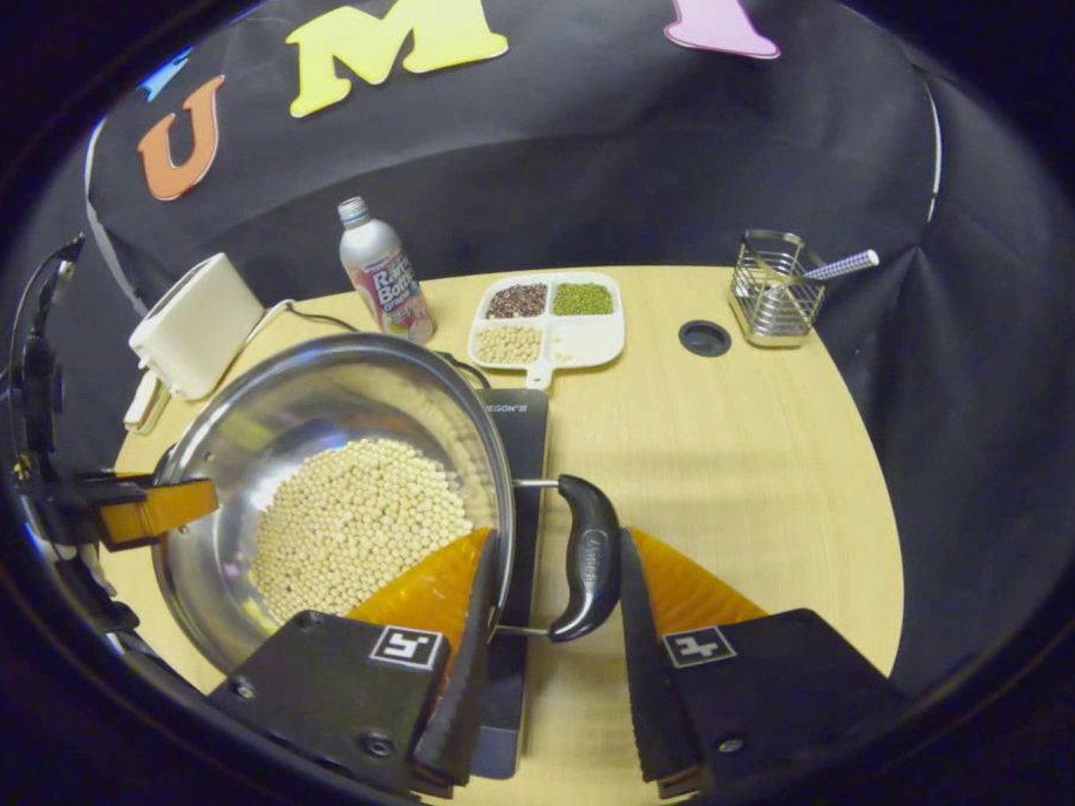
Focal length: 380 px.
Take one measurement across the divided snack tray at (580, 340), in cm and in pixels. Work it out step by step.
Actual size: about 16.5 cm
Edge pixels: (470, 330), (624, 330)
Size in the image = 624 - 470 = 154 px
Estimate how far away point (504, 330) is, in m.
0.399
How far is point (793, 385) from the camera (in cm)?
30.3
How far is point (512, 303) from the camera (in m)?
0.430
